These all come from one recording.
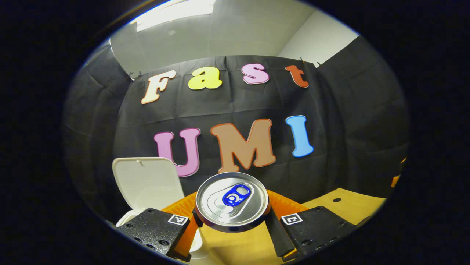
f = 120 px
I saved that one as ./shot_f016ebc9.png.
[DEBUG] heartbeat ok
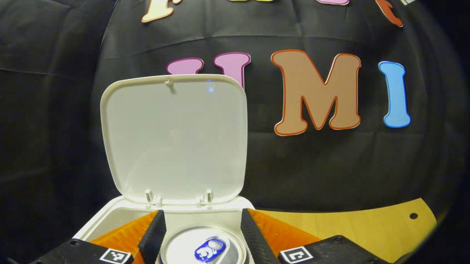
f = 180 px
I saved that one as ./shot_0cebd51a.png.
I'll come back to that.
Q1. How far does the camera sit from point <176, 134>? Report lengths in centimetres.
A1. 22.2 cm

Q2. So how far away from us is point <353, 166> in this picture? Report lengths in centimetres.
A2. 54.2 cm

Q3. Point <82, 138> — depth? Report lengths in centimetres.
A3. 54.7 cm

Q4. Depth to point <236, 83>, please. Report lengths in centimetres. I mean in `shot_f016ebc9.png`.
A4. 69.1 cm

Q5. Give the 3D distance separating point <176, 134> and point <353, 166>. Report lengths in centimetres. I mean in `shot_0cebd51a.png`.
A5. 62.9 cm

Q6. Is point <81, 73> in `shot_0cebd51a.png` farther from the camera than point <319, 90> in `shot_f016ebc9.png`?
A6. No

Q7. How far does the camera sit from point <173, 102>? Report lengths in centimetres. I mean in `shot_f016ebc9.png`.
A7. 64.5 cm

